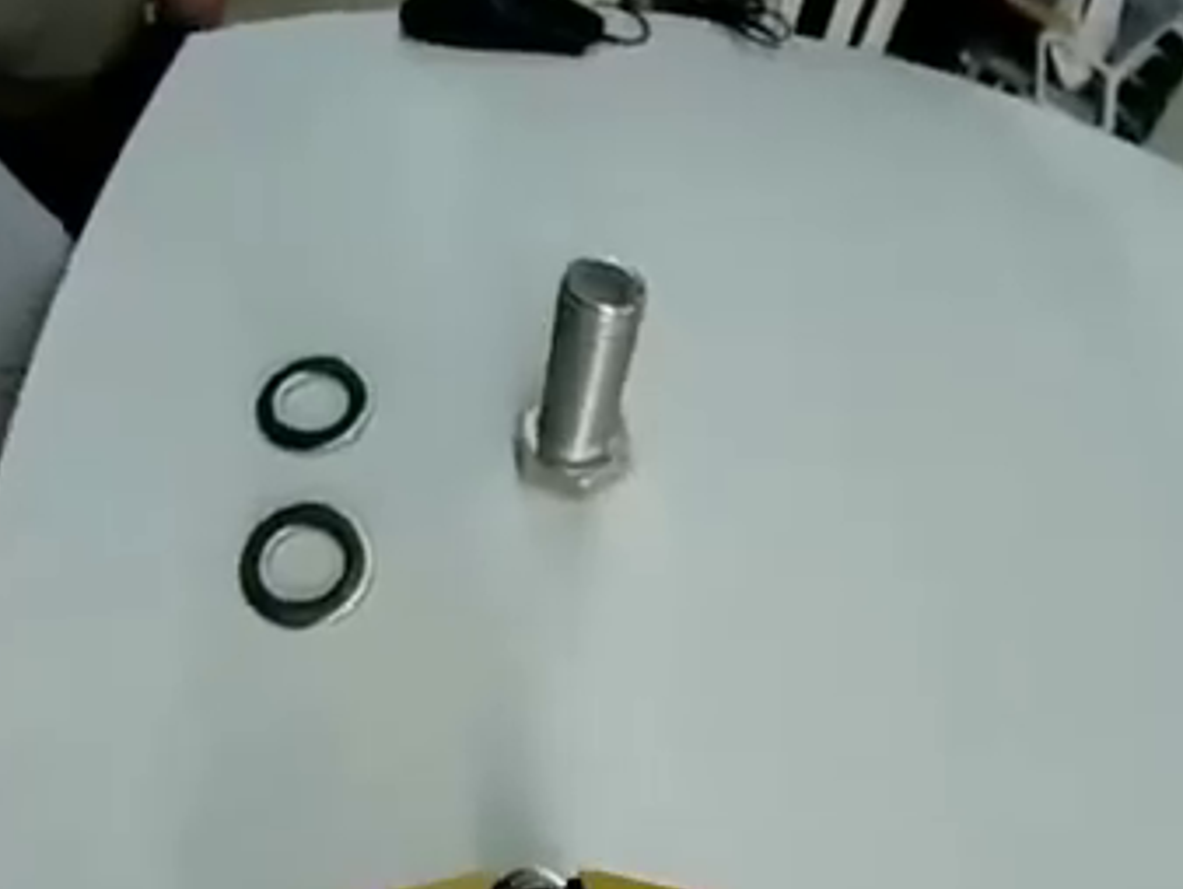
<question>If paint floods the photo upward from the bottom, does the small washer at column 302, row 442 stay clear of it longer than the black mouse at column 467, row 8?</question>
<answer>no</answer>
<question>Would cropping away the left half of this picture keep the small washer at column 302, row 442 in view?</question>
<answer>no</answer>
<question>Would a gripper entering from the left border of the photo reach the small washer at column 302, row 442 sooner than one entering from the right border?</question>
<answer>yes</answer>
